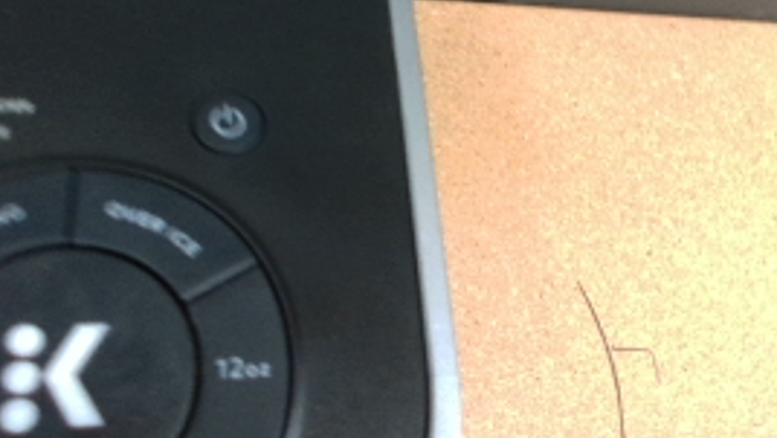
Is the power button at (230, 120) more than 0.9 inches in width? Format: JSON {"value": false}
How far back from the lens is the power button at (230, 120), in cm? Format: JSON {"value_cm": 15.2}
